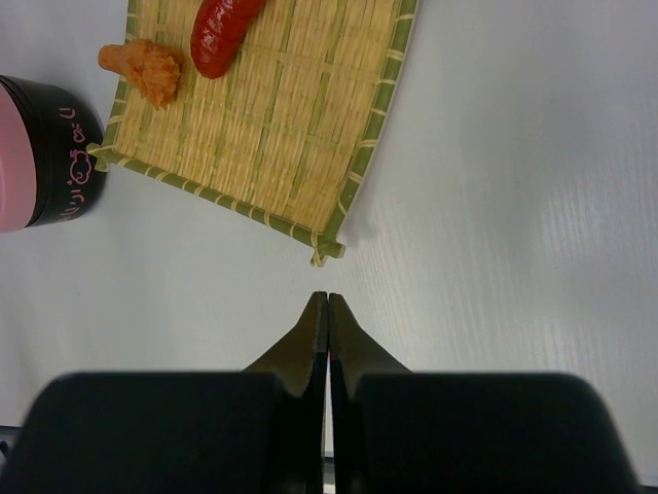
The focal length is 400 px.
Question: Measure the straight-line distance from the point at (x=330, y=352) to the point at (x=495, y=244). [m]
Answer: 0.162 m

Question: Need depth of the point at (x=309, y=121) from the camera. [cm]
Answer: 25.1 cm

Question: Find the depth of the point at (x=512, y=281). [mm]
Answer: 225 mm

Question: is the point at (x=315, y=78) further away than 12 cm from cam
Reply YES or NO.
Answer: YES

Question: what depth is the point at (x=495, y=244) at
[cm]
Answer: 22.5 cm

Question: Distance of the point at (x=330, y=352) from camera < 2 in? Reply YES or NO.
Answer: NO

